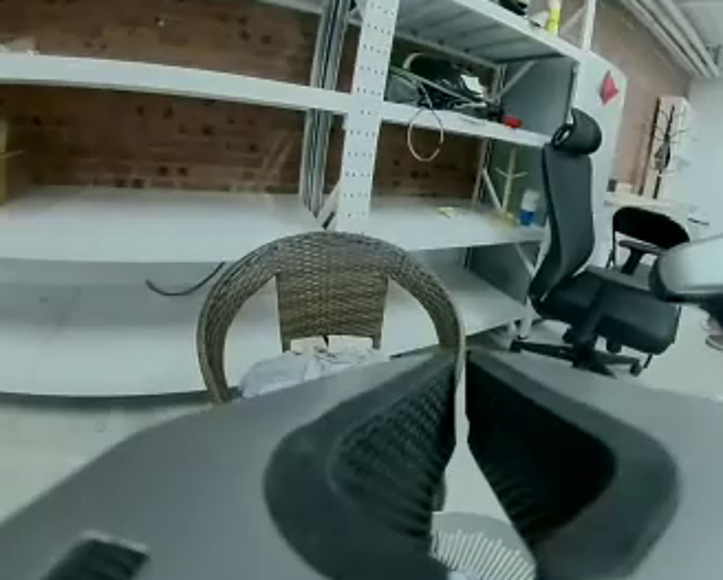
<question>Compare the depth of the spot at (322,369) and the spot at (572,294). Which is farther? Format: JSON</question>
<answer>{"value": "spot at (572,294)"}</answer>
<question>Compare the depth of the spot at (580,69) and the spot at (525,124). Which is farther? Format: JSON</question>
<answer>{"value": "spot at (525,124)"}</answer>
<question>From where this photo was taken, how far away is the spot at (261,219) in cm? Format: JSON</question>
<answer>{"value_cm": 113.6}</answer>
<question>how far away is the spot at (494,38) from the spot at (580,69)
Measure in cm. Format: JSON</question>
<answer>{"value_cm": 42.2}</answer>
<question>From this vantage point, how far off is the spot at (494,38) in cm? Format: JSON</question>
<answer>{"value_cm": 106.7}</answer>
